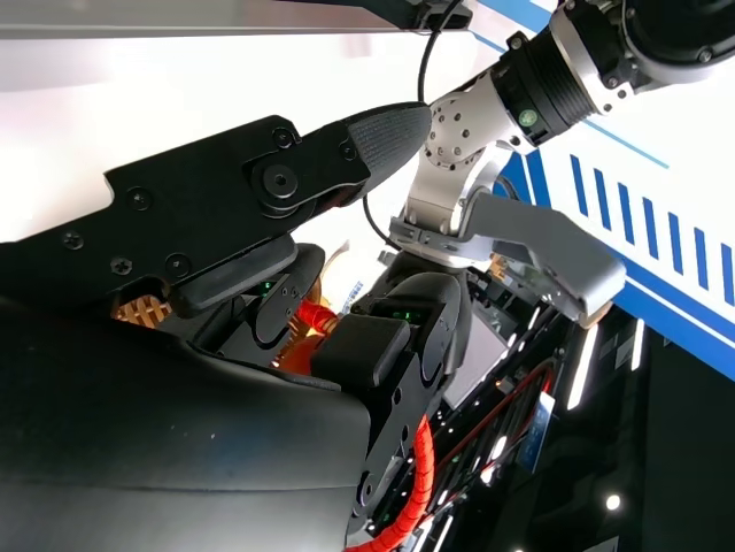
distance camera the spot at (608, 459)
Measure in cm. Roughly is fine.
About 338 centimeters.

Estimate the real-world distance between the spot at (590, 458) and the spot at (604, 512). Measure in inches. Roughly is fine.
About 20 inches.

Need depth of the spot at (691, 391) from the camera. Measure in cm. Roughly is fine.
About 319 centimeters.

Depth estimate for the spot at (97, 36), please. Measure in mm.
About 161 millimeters.

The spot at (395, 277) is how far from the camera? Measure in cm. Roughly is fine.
About 36 centimeters.

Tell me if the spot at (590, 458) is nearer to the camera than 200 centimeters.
No.

